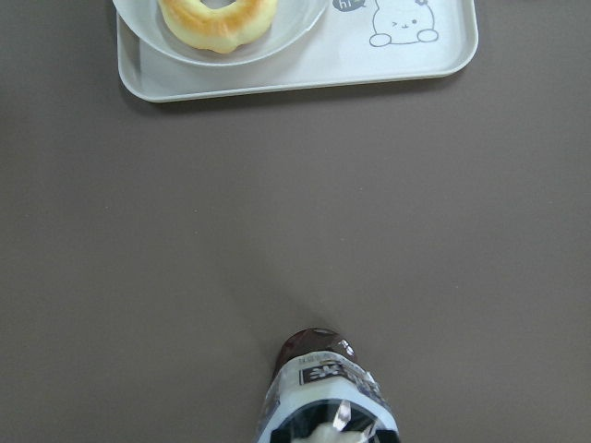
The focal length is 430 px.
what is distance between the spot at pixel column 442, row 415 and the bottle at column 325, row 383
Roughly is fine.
About 0.18 metres.
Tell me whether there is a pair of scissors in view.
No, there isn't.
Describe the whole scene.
A white tray with a cartoon drawing sits at the top of a plain grey-brown surface, holding a pale bowl with a ring-shaped bread or donut in it. At the bottom edge is a dark, bottle-like object with a whitish label. The area between them is empty.
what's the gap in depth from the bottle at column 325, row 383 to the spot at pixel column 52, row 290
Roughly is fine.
About 0.15 metres.
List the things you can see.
A ring-shaped bread or donut, a pale bowl, a white tray and a dark bottle-like object with a whitish label.
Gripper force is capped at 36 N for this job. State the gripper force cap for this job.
36 N
